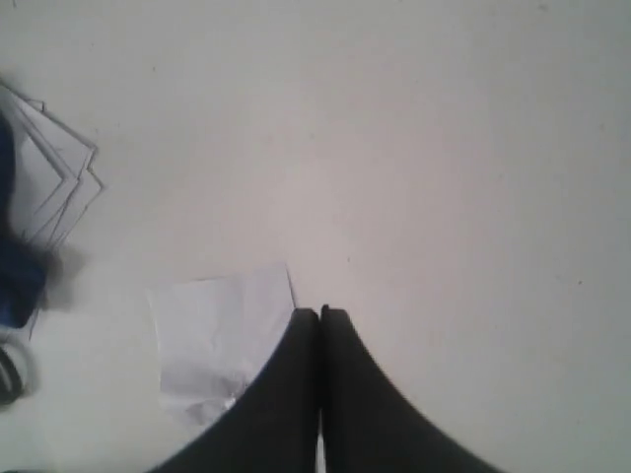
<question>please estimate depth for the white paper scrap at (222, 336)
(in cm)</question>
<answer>approximately 32 centimetres</answer>
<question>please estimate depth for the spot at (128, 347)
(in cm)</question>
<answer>approximately 34 centimetres</answer>
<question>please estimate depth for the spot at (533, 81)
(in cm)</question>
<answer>approximately 25 centimetres</answer>
